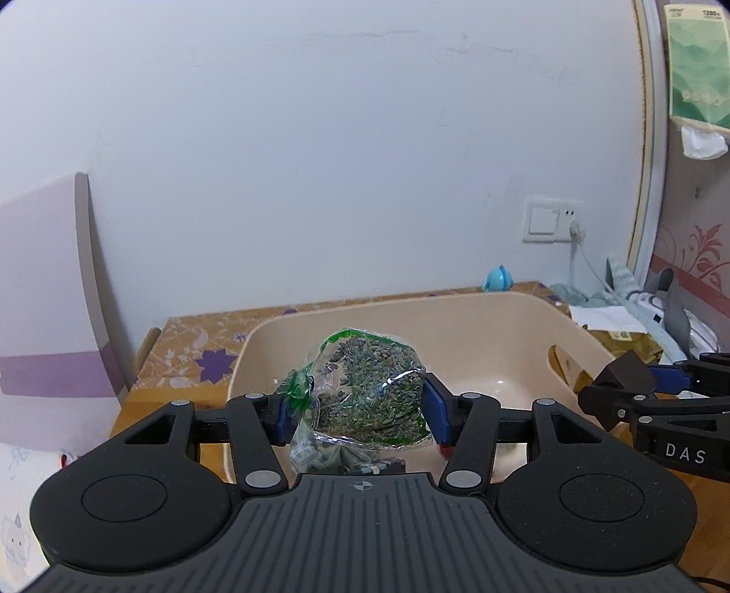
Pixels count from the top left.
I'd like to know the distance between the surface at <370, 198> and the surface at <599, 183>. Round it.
53 centimeters

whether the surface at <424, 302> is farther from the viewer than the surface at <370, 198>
no

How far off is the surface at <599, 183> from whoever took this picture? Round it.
60 centimeters

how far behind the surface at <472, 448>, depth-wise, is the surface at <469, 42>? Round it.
36 centimeters

